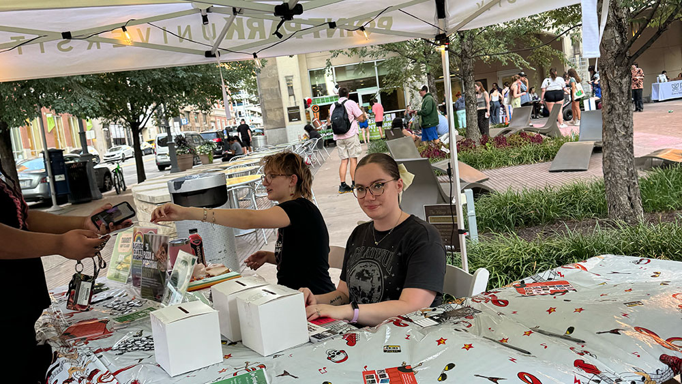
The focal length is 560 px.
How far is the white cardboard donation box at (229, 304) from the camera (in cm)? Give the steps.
Opposite edges: (239, 277), (239, 340)
Real size ≈ 25.3 cm
Apparent size = 340 − 277 = 63 px
Depth = focal length × real size / apparent size = 560 × 25.3 / 63 = 224.9 cm
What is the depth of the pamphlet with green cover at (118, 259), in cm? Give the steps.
Opposite edges: (128, 228), (123, 283)
Real size ≈ 32.8 cm
Apparent size = √((128 − 123)² + (283 − 228)²) = 55 px
Depth = focal length × real size / apparent size = 560 × 32.8 / 55 = 334.0 cm
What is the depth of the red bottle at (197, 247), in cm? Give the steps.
Opposite edges: (193, 228), (203, 265)
Real size ≈ 22.6 cm
Apparent size = √((203 − 193)² + (265 − 228)²) = 38 px
Depth = focal length × real size / apparent size = 560 × 22.6 / 38 = 333.1 cm
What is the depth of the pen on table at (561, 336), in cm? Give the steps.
Opposite edges: (530, 328), (585, 342)
Real size ≈ 19.9 cm
Apparent size = √((585 − 530)² + (342 − 328)²) = 57 px
Depth = focal length × real size / apparent size = 560 × 19.9 / 57 = 195.5 cm
